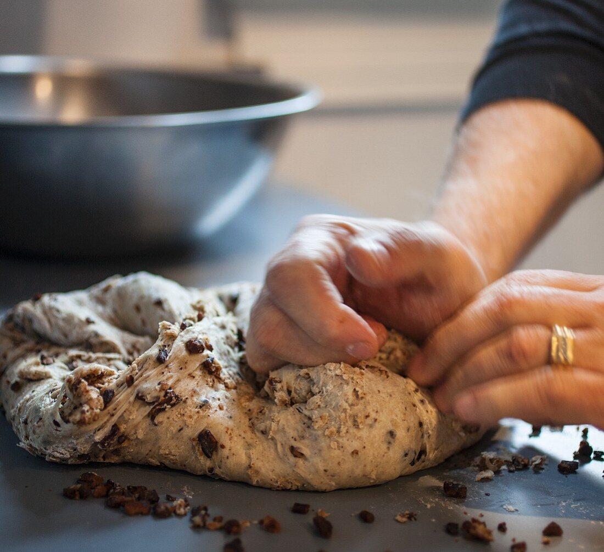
The depth of the gold ring at pixel 561,346 is fifty-three centimetres.
The spot at pixel 553,292 sits fifty-five centimetres from the camera.
As far as I can tell, the spot at pixel 347,368 is fifty-five centimetres from the camera.
The vector from the gold ring at pixel 561,346 to the spot at pixel 553,292 has a length of four centimetres.
Along the camera's viewing axis, the spot at pixel 369,441 is fifty-four centimetres out.
